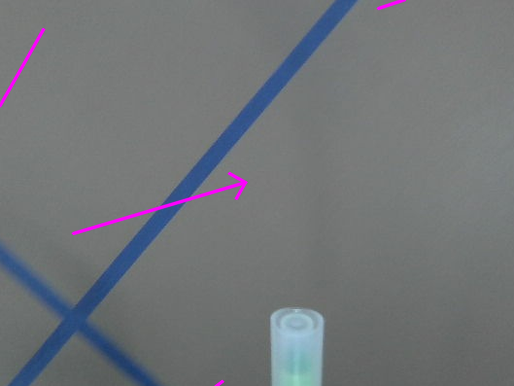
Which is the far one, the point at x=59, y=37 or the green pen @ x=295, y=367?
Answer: point at x=59, y=37
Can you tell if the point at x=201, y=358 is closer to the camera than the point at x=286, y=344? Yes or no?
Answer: no
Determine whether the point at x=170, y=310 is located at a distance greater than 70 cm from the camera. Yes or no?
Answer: no
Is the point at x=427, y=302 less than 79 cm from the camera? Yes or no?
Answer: yes
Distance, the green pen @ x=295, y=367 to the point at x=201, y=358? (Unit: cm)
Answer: 20.4
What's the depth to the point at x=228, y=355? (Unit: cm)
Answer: 32.8
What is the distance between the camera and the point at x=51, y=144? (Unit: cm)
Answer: 35.1
